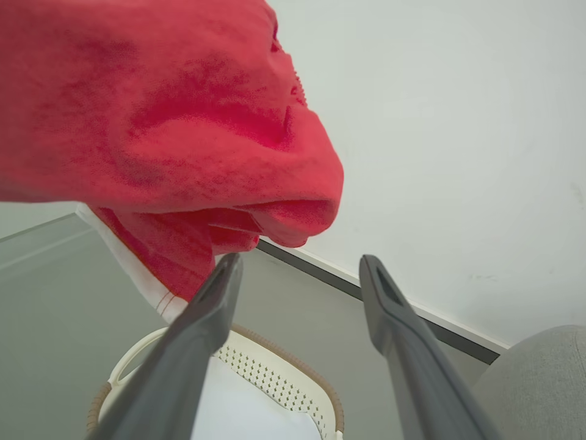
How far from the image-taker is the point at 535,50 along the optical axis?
0.457 meters

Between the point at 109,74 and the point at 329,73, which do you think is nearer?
the point at 109,74

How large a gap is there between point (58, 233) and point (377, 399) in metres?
0.905

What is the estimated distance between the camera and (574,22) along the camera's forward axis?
0.420 metres

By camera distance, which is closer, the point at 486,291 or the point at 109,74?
the point at 109,74

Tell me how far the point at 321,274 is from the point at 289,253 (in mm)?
112

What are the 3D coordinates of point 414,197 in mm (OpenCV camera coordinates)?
(261, -50, 636)

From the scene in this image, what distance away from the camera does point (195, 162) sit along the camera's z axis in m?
0.095

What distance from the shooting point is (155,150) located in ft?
0.302

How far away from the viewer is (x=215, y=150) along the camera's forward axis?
98 mm

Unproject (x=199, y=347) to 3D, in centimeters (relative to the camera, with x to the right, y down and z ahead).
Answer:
(-2.5, 3.3, 7.7)

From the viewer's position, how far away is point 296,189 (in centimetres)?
11.3

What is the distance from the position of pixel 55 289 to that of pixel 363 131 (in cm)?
80.0

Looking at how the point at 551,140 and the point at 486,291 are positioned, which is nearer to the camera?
the point at 551,140

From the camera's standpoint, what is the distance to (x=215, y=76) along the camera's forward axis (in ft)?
0.304

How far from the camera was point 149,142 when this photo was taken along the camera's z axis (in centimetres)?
9.2

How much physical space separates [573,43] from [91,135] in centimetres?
64.1
